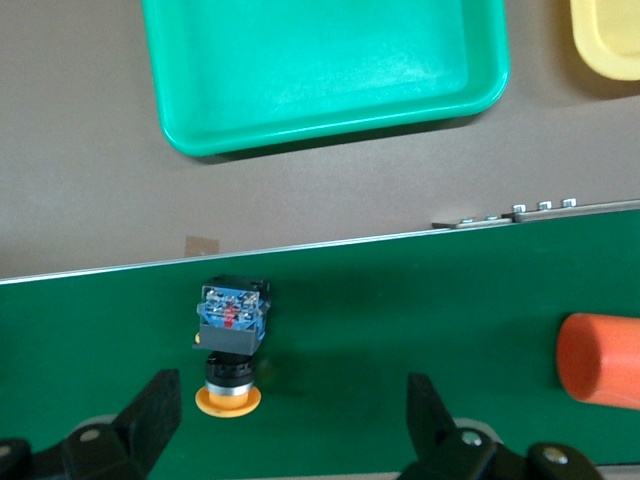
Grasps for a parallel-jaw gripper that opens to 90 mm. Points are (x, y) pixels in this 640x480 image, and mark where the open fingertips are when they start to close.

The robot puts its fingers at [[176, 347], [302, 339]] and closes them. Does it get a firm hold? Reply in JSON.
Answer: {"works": true}

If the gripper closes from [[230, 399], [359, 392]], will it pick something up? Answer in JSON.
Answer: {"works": false, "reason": "finger_hits_object"}

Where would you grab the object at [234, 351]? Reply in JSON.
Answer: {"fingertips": [[191, 336], [282, 342]]}

